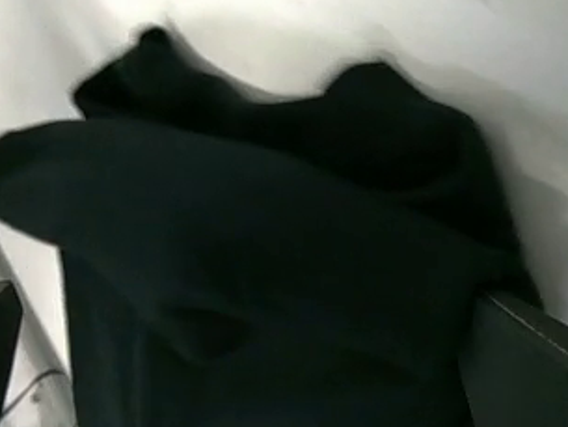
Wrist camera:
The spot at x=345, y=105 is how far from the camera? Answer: 18.8 cm, roughly.
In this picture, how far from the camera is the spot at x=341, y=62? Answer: Maybe 19.6 cm.
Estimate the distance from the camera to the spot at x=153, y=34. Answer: The depth is 27.9 cm.
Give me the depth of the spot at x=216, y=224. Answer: About 17.5 cm from the camera.
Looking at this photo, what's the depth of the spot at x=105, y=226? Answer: Estimated at 19.6 cm.
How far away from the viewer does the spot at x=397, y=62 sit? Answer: About 17.8 cm.
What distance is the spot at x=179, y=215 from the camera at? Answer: I'd say 18.0 cm.
